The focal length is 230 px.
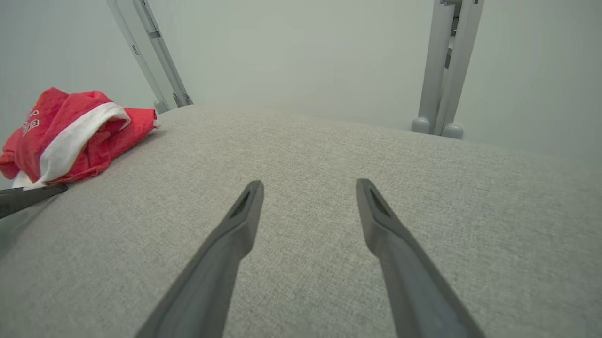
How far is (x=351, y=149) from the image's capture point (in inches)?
10.17

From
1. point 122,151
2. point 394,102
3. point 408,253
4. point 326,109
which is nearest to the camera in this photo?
point 408,253

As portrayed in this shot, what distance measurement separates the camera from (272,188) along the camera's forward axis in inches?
8.62

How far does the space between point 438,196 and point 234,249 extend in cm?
17.0

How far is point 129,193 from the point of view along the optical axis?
25.4cm

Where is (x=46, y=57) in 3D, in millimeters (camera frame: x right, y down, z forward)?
(-797, -346, 680)

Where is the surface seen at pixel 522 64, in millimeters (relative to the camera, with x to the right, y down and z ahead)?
(381, -180, 386)

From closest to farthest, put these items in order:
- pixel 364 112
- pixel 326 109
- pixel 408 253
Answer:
pixel 408 253, pixel 364 112, pixel 326 109

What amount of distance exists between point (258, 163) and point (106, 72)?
0.927 metres

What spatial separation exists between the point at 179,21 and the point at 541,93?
1.056m

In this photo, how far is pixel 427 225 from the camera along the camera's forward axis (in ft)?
0.536

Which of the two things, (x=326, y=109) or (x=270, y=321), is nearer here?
(x=270, y=321)

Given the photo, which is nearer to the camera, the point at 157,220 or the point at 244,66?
the point at 157,220

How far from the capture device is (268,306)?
13.5cm

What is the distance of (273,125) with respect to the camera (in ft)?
1.124

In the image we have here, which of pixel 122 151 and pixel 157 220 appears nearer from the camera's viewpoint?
pixel 157 220

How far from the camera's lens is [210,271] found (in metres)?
0.065

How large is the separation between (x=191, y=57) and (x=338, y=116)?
2.182ft

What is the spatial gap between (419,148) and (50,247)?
382 mm

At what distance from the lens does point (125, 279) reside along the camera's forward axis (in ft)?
0.549

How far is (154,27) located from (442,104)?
42.16 inches

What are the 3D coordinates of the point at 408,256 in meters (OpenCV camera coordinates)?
(0.034, 0.028, 0.073)

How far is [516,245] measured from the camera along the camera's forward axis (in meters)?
0.143
